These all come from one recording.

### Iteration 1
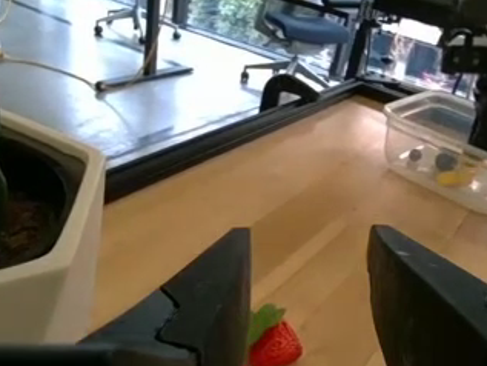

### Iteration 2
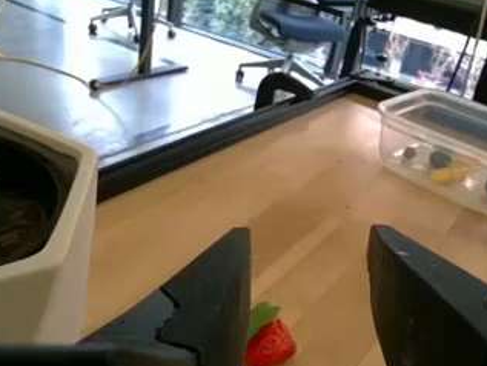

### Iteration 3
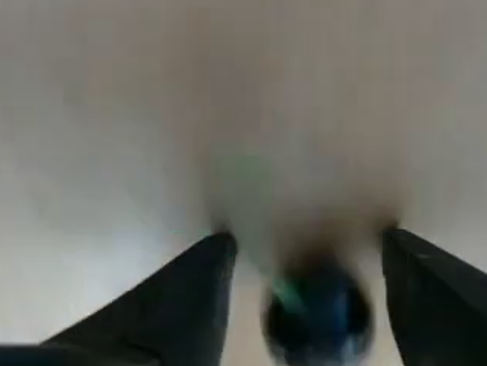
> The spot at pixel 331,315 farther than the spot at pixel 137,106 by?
0.03m
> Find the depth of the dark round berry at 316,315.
0.12m
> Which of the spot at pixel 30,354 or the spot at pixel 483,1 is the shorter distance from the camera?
the spot at pixel 30,354
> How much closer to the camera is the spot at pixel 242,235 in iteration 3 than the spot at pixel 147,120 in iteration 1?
2.68m
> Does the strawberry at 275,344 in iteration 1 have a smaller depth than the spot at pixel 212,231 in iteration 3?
no
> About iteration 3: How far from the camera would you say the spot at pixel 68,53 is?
0.09m
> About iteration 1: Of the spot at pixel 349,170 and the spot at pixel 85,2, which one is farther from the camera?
the spot at pixel 85,2
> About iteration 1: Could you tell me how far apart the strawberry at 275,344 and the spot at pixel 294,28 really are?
3.19m
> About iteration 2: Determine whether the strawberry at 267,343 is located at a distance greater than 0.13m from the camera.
yes
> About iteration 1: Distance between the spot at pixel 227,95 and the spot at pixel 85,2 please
2.36m
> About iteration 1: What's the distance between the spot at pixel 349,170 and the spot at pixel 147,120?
2.35m
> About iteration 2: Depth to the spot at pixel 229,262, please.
0.09m
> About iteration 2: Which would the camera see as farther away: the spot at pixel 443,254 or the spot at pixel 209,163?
the spot at pixel 209,163
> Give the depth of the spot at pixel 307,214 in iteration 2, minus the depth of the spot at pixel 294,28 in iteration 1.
-2.80m
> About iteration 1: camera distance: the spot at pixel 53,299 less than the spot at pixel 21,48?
yes
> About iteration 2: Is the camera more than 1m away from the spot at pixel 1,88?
yes
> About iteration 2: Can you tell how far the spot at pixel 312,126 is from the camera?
0.66m
